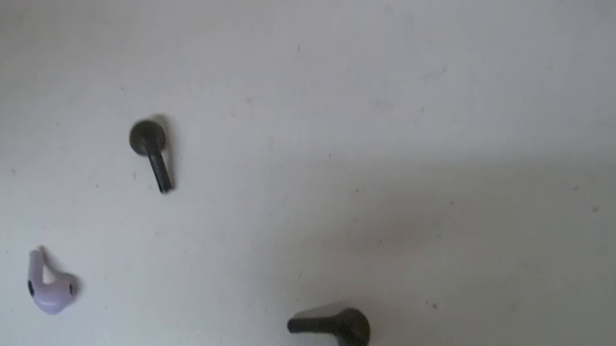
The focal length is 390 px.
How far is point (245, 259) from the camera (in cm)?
17.1
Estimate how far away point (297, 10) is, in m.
0.174
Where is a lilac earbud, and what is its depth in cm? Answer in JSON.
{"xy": [52, 295], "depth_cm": 18.2}
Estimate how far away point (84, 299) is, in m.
0.190
